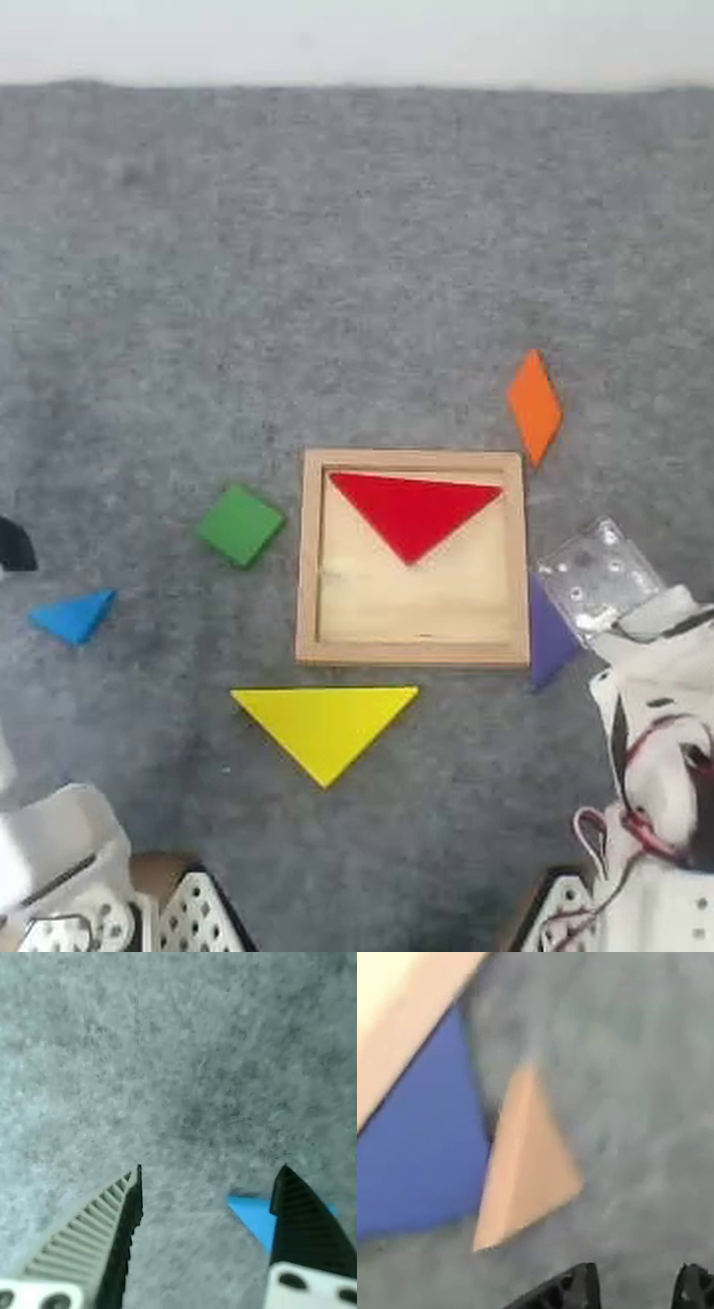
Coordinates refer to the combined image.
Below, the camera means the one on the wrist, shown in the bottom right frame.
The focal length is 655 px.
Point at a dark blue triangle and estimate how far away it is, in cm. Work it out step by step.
Position in the image: (409, 1160)
Endpoints: (363, 1128), (476, 1209)
Apparent size = sqrt((476 - 363)^2 + (1209 - 1128)^2) = 139 px
Physical size ≈ 3.1 cm
Distance = focal length * physical size / apparent size = 655 * 3.1 / 139 = 14.6 cm
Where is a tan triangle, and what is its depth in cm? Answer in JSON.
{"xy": [525, 1160], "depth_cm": 16.1}
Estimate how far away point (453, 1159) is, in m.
0.158
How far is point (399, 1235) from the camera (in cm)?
15.7
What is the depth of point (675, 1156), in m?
0.192
